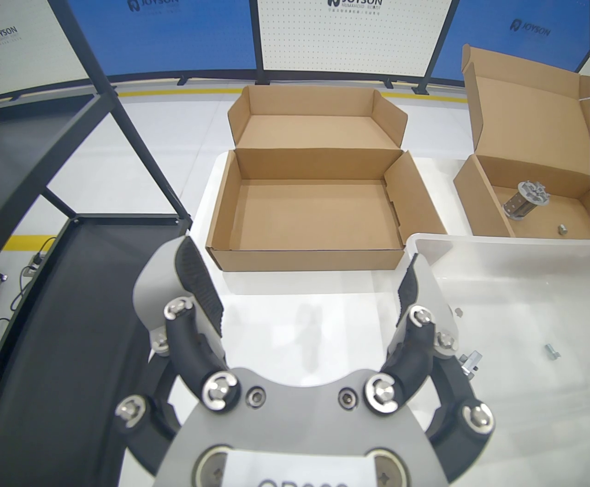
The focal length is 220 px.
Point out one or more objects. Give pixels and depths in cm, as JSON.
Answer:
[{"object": "black rack", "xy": [69, 299], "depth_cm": 46.9}, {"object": "bench", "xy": [295, 287], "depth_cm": 31.6}]

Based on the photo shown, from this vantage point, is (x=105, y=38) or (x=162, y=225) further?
(x=105, y=38)

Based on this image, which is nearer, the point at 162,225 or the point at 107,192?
the point at 162,225

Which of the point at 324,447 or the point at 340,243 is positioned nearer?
the point at 324,447

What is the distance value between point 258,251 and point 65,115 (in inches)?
15.05

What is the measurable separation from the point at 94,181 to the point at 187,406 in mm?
1475

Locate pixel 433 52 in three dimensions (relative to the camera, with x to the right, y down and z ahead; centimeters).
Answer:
(104.3, -143.1, 151.7)

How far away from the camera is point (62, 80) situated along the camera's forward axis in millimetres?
1579

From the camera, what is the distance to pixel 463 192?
0.405m

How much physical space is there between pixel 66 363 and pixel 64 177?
53.21 inches

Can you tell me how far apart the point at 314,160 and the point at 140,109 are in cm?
184.9

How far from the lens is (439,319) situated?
0.267ft

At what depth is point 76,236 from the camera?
0.560 metres

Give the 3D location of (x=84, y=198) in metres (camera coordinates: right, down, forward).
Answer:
(-1.106, -0.245, 1.114)

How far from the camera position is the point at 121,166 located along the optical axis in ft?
4.084

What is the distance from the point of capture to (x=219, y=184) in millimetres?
421

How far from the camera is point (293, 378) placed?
0.259 meters

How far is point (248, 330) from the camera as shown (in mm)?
284
